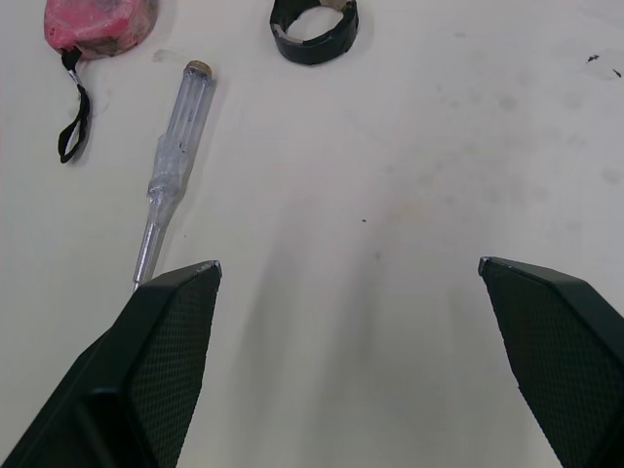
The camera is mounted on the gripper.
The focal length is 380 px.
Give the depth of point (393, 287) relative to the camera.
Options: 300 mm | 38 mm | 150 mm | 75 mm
150 mm
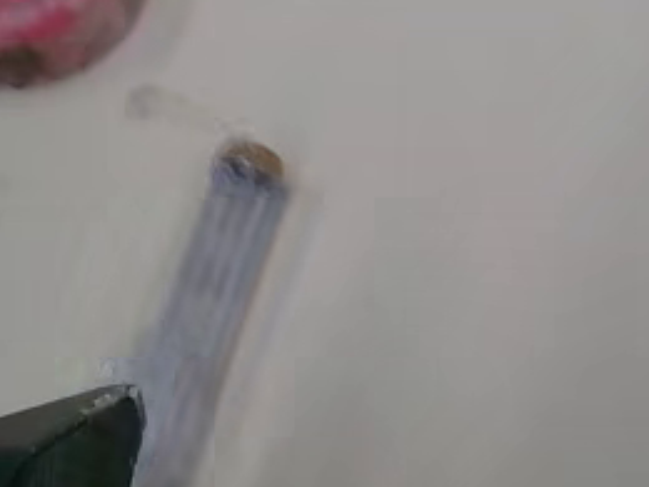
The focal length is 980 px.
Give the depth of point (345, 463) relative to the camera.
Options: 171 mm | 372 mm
171 mm
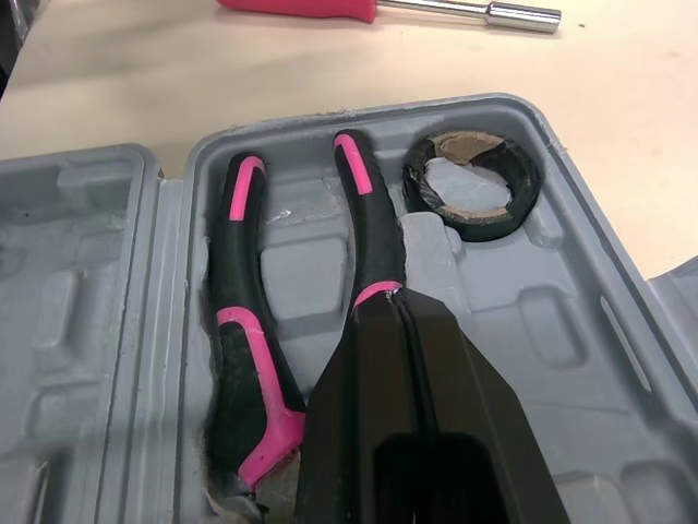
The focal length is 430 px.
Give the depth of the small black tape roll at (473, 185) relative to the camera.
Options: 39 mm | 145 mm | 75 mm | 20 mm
145 mm
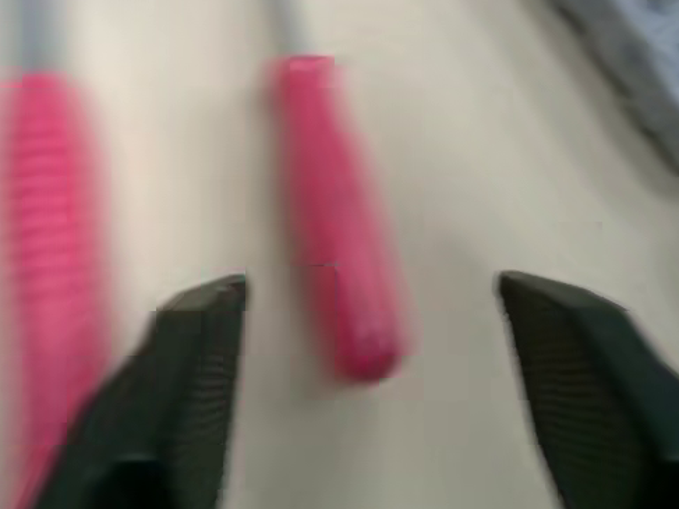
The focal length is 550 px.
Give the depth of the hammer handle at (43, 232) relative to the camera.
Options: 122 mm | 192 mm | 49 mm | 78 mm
122 mm
